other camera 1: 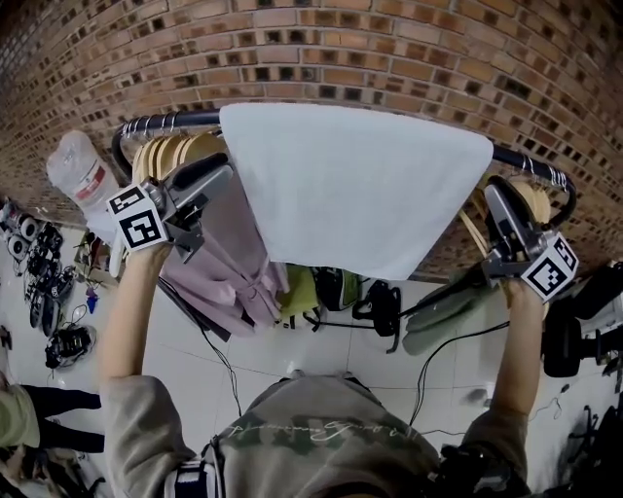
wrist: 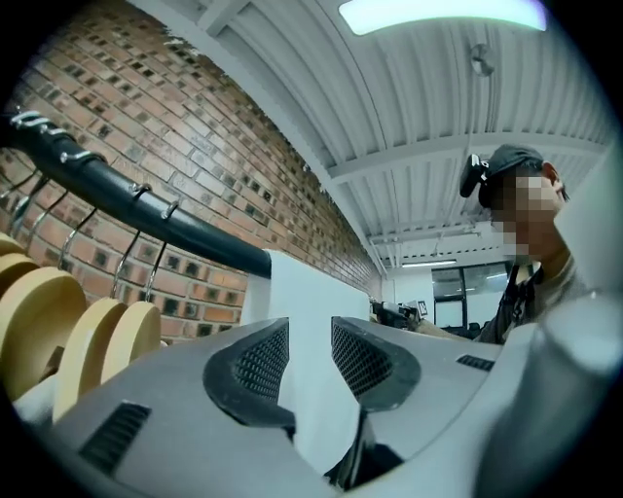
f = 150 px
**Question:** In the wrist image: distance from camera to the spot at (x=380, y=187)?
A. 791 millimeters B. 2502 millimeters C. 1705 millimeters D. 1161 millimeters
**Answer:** C.

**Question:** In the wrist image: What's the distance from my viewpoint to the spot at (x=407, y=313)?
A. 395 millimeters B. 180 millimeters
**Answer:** A.

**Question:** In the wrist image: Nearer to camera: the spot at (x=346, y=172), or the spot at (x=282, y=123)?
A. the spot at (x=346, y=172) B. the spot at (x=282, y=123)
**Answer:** B.

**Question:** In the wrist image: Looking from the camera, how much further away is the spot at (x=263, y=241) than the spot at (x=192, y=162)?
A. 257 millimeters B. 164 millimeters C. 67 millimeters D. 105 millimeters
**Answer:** A.

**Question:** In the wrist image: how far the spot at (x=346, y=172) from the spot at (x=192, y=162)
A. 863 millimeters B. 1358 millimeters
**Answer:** B.

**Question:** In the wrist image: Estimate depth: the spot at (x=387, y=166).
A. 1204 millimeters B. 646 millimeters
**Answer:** A.

